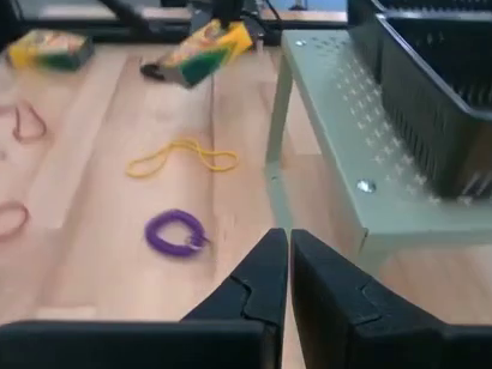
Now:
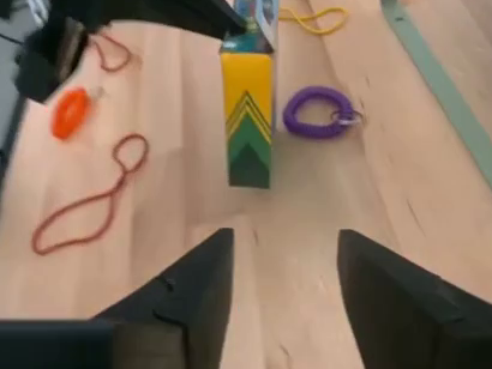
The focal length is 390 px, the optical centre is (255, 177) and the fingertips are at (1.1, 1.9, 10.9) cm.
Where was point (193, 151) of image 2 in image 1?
[69, 236]
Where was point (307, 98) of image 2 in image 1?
[171, 219]
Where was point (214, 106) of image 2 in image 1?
[103, 201]
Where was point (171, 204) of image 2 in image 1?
[27, 280]
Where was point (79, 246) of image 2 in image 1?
out of view
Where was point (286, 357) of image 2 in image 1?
out of view
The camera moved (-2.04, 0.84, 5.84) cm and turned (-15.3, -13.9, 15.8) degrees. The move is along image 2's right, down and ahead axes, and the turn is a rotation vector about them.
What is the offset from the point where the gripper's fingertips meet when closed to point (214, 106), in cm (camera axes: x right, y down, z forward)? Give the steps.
Same point in image 1: (103, 201)
Lens distortion: small, but the point shifts too little to triangulate reliably
Depth by eye: about 34.3 cm
Right of the camera = (x - centre x) * depth / focal length = (214 - 255) * 34.3 / 390 = -3.6 cm
Down from the camera = (y - centre y) * depth / focal length = (106 - 177) * 34.3 / 390 = -6.2 cm
From the fingertips = (right, down, depth) - fingertips = (-3.6, -6.2, 34.3) - (1.1, 1.9, 10.9) = (-4.7, -8.1, 23.4) cm
Between the fingers? no
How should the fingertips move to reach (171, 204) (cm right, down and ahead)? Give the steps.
Same point in image 1: (27, 280)
Lens distortion: small
With the camera's turn undone = (27, 280) rotated by (15.3, 13.9, -15.8) degrees = (164, 208)
Disparity in x = 164 - 171 = -7 px, too small to triangulate
Depth by eye: about 30.2 cm
Right of the camera = (x - centre x) * depth / focal length = (171 - 255) * 30.2 / 390 = -6.5 cm
Down from the camera = (y - centre y) * depth / focal length = (204 - 177) * 30.2 / 390 = 2.1 cm
From the fingertips = (right, down, depth) - fingertips = (-6.5, 2.1, 30.2) - (1.1, 1.9, 10.9) = (-7.6, 0.2, 19.3) cm
Between the fingers? no
